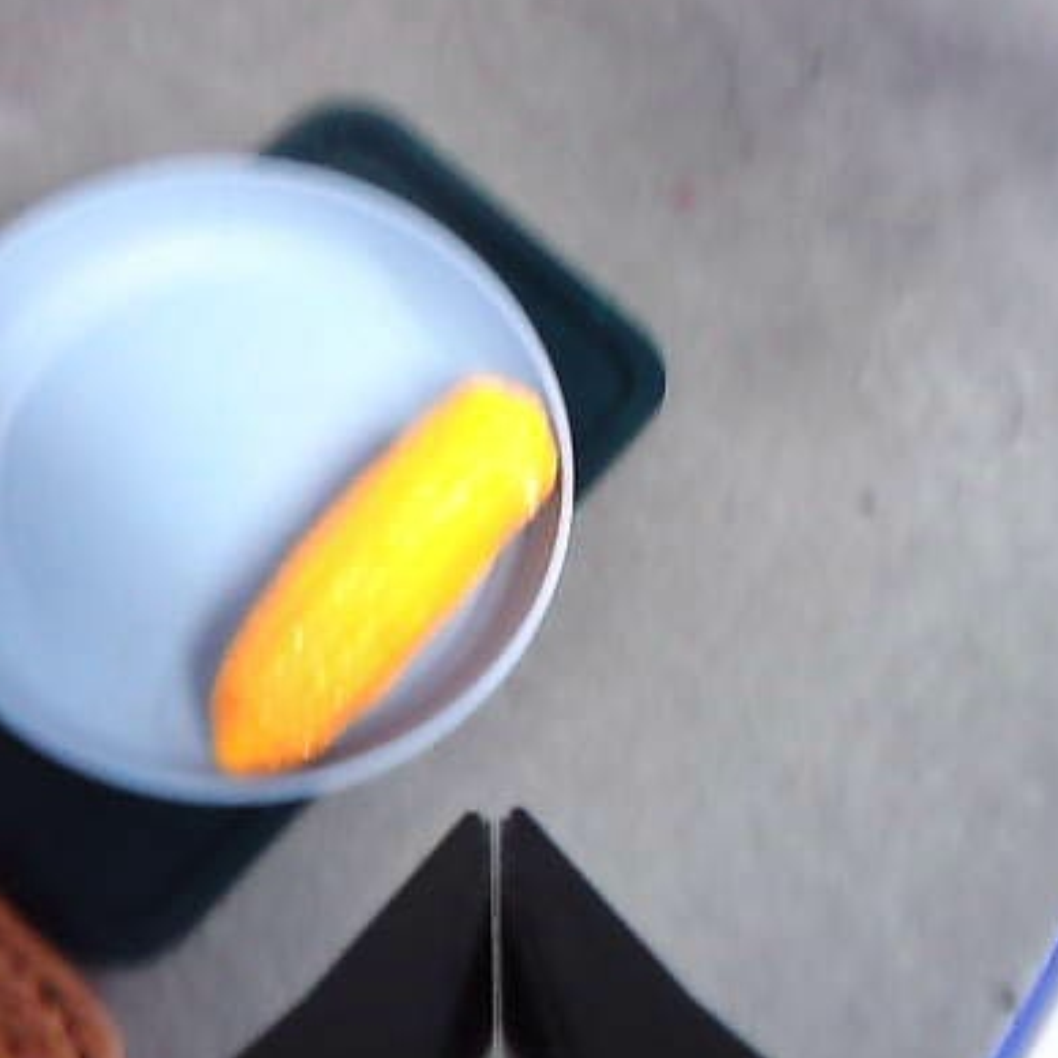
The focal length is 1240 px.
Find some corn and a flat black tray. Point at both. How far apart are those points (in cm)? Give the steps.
Corn: pixel (388, 571), depth: about 35.2 cm
Flat black tray: pixel (17, 822), depth: about 35.3 cm
Gap in the image plane: about 12.7 cm
Depth gap = 35.3 - 35.2 = 0.1 cm
Total distance = sqrt(gap in the image plane^2 + depth gap^2) = sqrt(12.7^2 + 0.1^2) = 12.7 cm
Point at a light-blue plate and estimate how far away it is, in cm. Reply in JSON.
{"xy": [126, 413], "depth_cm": 40.4}
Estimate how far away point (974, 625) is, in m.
0.43
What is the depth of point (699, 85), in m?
0.50
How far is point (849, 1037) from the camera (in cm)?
37.7
